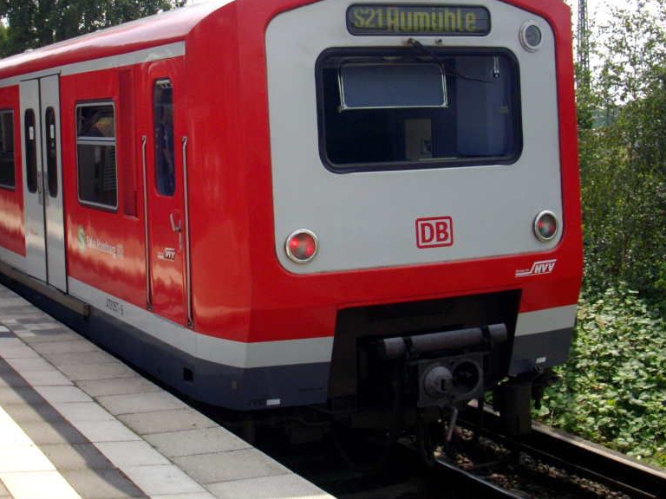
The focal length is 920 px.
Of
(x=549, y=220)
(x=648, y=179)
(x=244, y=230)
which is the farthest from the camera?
(x=648, y=179)

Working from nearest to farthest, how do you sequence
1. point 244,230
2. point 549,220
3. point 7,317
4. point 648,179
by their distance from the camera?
point 244,230 < point 549,220 < point 7,317 < point 648,179

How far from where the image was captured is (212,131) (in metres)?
4.98

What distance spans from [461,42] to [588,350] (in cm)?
414

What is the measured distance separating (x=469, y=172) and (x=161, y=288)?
2044 mm

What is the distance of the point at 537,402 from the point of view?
26.1 feet

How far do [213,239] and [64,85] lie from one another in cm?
313

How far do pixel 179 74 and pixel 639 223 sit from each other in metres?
7.42

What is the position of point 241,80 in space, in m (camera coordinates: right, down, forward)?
(-0.48, -0.90, 4.82)

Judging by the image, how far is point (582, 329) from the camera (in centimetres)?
926

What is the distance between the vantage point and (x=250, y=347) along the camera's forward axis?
16.5 ft

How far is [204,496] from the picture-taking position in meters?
4.44

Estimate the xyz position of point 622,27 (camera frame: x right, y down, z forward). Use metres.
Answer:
(3.41, -2.64, 11.06)

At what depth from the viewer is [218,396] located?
5304 millimetres

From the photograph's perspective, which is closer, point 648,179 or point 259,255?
point 259,255

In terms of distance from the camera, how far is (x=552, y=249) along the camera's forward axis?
586 cm

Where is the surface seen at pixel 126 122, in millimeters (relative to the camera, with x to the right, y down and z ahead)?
(-1425, -875, 6225)

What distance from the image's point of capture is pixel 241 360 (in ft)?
16.7

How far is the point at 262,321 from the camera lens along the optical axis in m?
4.96

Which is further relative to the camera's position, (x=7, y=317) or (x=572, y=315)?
(x=7, y=317)

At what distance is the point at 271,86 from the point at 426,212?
1199mm

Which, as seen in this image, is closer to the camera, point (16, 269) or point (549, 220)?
point (549, 220)

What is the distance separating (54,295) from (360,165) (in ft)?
13.2
